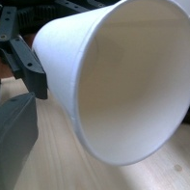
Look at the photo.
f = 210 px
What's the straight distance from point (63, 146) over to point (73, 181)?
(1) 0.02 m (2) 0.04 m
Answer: (2)
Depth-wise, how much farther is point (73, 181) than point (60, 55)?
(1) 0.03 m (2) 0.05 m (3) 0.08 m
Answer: (3)
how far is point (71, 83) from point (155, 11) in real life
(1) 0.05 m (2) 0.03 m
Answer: (1)
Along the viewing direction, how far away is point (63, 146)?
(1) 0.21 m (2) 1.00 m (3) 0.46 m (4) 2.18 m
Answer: (1)
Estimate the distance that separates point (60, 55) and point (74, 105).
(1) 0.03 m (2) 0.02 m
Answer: (1)
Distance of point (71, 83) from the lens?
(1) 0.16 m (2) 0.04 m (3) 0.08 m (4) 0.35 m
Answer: (3)
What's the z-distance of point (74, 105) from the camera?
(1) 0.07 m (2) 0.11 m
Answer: (1)
